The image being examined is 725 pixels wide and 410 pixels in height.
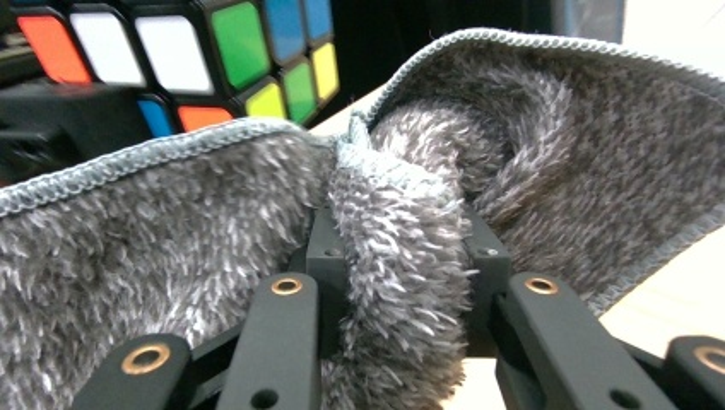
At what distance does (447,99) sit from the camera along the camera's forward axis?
11.7cm

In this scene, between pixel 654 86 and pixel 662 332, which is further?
pixel 662 332

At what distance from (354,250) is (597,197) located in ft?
0.255

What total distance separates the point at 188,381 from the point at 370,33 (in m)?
1.331

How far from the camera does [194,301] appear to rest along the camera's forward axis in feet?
0.316

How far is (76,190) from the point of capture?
0.104 m

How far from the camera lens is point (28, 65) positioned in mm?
145

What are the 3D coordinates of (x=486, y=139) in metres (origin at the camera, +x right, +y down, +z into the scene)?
(0.038, -0.020, 0.113)

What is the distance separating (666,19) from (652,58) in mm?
2476

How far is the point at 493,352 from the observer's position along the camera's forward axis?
0.080 m

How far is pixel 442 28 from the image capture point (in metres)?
1.376

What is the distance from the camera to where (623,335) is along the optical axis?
0.588 ft

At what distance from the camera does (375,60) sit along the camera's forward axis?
1.287 m

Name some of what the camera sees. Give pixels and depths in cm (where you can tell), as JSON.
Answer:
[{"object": "cloth", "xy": [402, 257], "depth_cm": 7.3}, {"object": "cube", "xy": [197, 58]}]

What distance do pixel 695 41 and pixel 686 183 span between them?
208.2 cm

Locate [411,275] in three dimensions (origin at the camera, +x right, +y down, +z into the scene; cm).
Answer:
(1.0, 1.4, 7.3)

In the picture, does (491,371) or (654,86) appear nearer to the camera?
(654,86)

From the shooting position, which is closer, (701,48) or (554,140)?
(554,140)
